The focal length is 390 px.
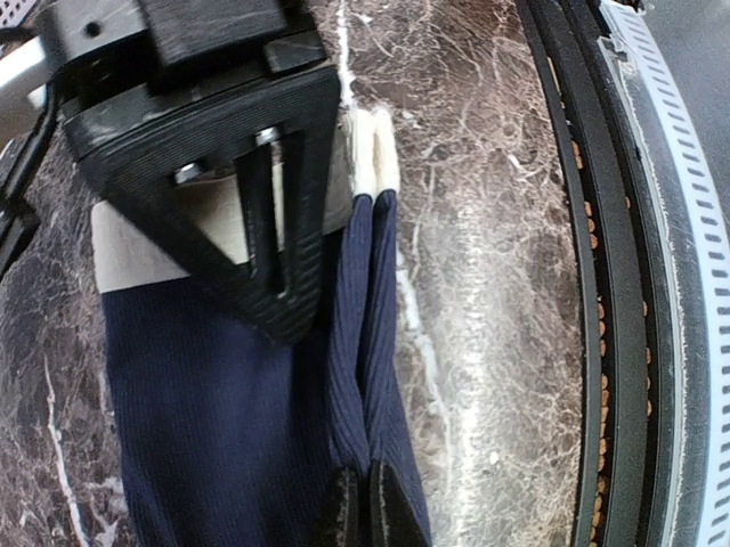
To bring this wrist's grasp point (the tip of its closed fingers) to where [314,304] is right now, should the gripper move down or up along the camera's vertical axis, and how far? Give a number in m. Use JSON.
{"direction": "up", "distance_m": 0.045}

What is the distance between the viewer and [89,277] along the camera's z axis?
0.151m

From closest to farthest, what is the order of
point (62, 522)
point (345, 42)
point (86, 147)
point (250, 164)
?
point (86, 147) < point (250, 164) < point (62, 522) < point (345, 42)

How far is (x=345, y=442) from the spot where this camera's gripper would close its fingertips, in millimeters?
12

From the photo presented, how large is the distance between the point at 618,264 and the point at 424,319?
10.3cm

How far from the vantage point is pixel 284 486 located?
0.123m

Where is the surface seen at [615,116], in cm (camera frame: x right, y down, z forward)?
(15.5, -9.5, 18.5)

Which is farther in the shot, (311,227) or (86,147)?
(311,227)

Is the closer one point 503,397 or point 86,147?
point 86,147

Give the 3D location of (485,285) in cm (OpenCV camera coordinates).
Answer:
(5.4, 0.4, 15.5)

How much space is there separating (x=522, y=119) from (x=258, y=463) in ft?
0.653

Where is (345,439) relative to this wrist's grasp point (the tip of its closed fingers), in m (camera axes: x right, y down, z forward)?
(-0.005, -0.011, 0.004)

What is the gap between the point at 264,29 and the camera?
70 mm

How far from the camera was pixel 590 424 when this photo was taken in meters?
0.140

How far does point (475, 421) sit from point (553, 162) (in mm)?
129

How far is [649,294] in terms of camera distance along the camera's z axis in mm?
157

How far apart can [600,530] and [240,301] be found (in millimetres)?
181

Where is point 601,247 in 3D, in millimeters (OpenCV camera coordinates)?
(118, -13, 162)

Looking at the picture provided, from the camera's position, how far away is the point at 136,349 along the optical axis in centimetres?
13.8

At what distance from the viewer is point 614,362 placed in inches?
5.80

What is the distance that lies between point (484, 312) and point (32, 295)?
0.695ft

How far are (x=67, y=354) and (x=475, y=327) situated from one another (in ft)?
0.586

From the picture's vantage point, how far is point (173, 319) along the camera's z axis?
141 mm

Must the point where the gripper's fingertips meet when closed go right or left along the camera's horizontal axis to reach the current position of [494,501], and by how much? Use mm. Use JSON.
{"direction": "right", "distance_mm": 53}

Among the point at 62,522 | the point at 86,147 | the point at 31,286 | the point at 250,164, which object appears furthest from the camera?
the point at 31,286

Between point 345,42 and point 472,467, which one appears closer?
point 472,467

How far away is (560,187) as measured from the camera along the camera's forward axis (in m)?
0.170
